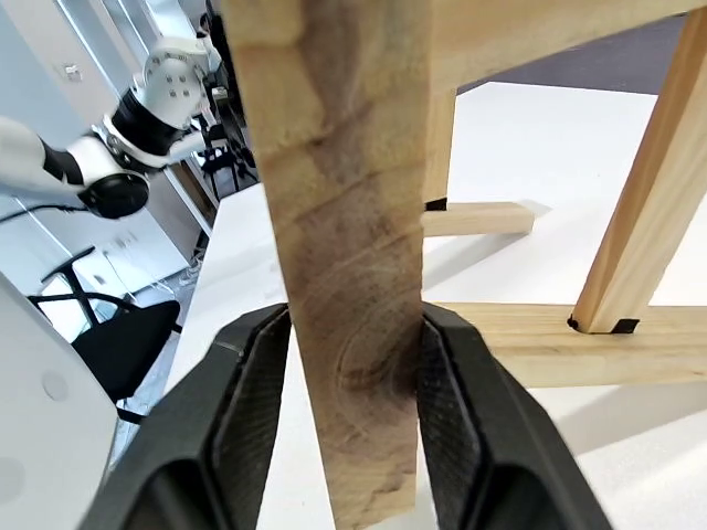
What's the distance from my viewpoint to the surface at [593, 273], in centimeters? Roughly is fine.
around 15 centimeters
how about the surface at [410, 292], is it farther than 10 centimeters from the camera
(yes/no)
no
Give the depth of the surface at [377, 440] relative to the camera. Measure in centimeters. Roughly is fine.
around 10 centimeters
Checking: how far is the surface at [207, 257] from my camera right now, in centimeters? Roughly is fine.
around 54 centimeters
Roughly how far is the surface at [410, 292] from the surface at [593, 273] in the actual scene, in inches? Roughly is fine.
around 5 inches
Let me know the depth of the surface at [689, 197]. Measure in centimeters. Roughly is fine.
around 12 centimeters
